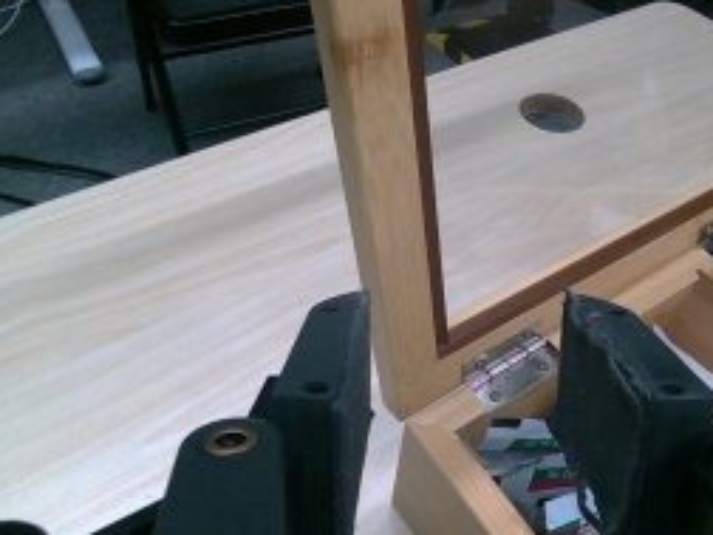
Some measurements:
<question>Turning the picture 90 degrees clockwise into portrait, which half would hold the lid hinge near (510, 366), the bottom or top?</question>
<answer>Bottom.</answer>
<question>Would shoving the lid hinge leftward bring it closer to the middle of the picture?</question>
<answer>Yes.</answer>
